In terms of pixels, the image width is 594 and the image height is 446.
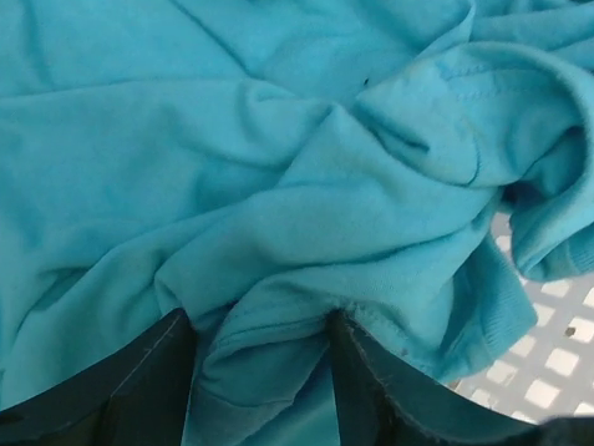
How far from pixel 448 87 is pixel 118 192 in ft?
0.319

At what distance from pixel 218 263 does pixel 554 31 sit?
0.102 metres

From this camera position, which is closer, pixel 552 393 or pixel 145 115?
pixel 145 115

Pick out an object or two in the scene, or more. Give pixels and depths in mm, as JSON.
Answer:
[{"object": "turquoise cloth", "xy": [255, 329], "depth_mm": 127}, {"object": "turquoise t-shirt", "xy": [193, 123], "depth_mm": 144}]

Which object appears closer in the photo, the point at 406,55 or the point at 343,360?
the point at 343,360

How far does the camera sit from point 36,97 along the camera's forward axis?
145mm

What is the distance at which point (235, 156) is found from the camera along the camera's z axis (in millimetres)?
141

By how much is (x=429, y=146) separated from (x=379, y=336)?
2.07 inches

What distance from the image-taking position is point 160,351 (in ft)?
0.346

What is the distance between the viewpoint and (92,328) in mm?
132

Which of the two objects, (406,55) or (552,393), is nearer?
(406,55)

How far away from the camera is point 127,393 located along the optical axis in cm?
8.3

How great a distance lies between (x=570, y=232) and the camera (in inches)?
5.04

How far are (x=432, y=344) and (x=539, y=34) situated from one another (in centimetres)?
8.7

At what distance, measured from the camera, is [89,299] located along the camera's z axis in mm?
130

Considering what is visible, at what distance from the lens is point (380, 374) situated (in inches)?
3.65

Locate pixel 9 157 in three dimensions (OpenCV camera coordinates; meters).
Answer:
(-0.084, -0.019, 0.139)

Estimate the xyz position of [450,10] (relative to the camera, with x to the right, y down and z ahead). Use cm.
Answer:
(4.3, -6.0, 13.9)
